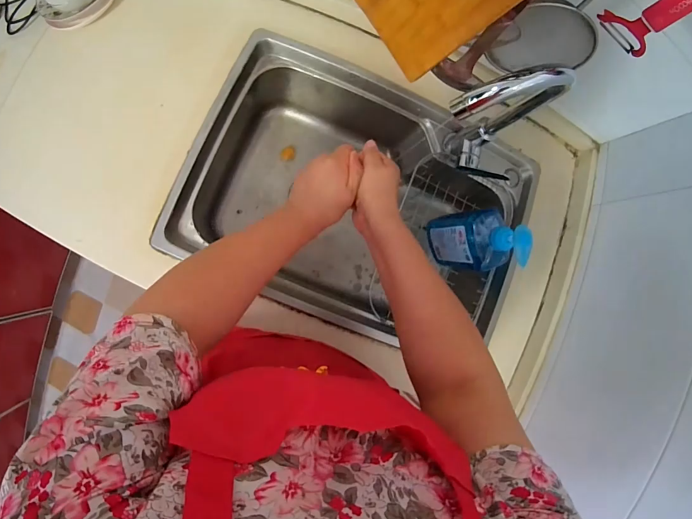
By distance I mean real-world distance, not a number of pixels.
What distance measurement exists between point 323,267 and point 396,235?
0.406 meters

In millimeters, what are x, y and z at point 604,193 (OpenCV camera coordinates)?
(529, -120, 654)

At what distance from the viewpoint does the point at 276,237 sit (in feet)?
1.297

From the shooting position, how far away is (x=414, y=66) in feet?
1.322

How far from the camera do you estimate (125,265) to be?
56.0 cm

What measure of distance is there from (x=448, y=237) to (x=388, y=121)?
35.2 centimetres

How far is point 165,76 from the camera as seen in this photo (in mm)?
561

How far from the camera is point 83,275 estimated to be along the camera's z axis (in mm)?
1150

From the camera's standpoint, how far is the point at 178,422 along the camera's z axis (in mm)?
228

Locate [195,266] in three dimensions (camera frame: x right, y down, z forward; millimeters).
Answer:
(-135, 8, 332)

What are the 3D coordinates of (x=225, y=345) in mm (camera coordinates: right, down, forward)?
(-149, 110, 461)

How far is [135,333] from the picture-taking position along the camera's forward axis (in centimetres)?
26.4

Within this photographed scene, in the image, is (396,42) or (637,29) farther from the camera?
(396,42)

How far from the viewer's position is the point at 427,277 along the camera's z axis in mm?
404

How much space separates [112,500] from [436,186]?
73.3 cm

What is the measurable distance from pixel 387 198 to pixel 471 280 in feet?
1.297

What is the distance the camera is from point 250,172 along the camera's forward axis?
2.580ft

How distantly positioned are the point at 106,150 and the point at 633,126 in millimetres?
998

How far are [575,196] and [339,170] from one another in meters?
0.573
